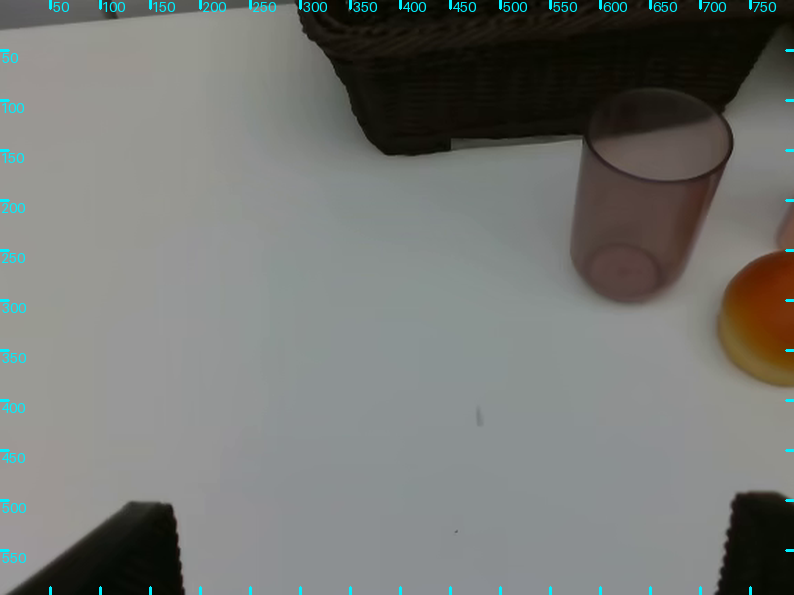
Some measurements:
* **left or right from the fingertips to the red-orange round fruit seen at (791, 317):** right
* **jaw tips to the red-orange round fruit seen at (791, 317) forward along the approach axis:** 22 cm
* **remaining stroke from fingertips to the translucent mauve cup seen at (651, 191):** 23 cm
